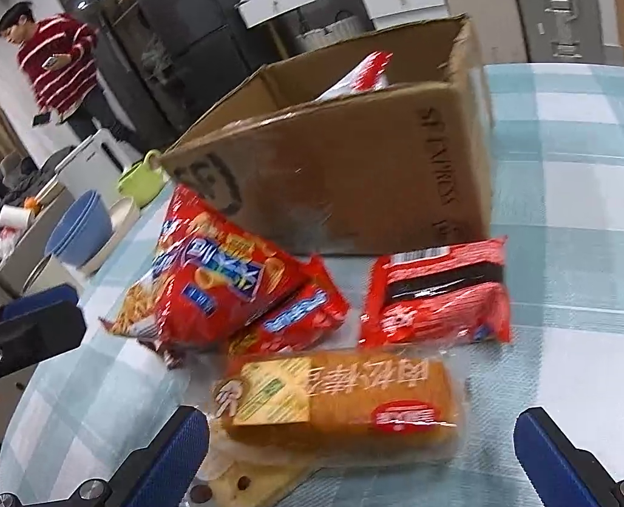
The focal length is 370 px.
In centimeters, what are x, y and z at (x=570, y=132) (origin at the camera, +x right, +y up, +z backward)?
(20.8, 11.1, -24.4)

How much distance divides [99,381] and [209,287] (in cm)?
17.5

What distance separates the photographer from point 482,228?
17.0 cm

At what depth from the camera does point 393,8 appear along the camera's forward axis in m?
1.405

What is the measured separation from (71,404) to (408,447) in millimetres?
274

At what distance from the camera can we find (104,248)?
63.4cm

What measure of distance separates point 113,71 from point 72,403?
2.687 m

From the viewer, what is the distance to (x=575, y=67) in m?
0.341

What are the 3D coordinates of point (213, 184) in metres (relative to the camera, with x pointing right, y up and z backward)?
(-0.063, 0.045, -0.228)

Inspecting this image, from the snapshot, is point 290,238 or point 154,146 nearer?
point 290,238

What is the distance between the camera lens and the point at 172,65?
201.9cm

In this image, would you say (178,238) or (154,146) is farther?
(154,146)

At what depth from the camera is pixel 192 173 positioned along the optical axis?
8.97 inches

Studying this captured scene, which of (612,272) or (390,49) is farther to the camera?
(390,49)

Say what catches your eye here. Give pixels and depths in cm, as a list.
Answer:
- orange bread-stick pack (345, 398): 12.3 cm
- red-black packet (436, 294): 15.2 cm

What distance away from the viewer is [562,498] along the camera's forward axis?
0.189 ft

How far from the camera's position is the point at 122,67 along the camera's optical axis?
6.945ft

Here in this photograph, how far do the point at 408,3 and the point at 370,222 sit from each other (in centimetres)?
165.7
